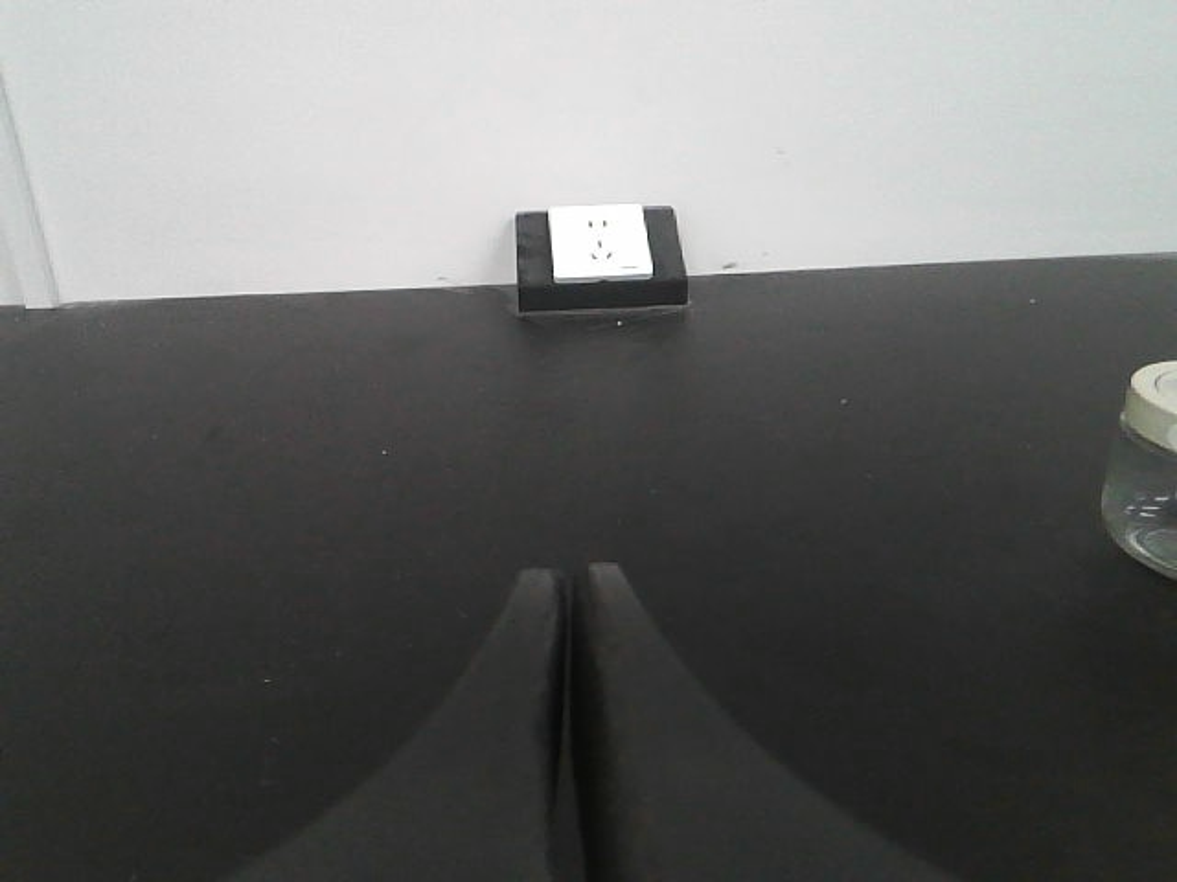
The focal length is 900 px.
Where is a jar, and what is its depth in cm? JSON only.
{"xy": [1142, 467], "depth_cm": 39.3}
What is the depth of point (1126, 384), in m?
0.593
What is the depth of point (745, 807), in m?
0.066
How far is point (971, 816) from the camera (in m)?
0.289
